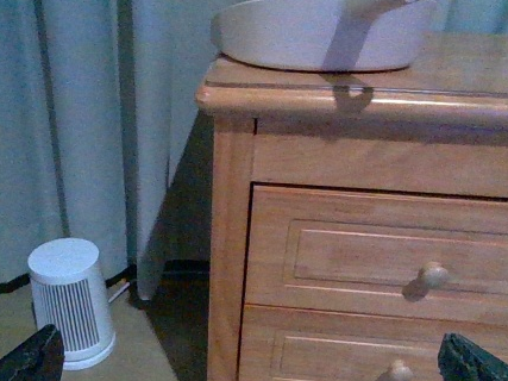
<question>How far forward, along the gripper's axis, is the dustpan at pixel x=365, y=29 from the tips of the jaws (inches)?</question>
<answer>14.3 inches</answer>
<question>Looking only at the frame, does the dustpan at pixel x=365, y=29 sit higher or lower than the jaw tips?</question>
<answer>higher</answer>
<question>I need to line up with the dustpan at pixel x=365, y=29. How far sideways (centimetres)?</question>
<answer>right: 12.7 centimetres</answer>
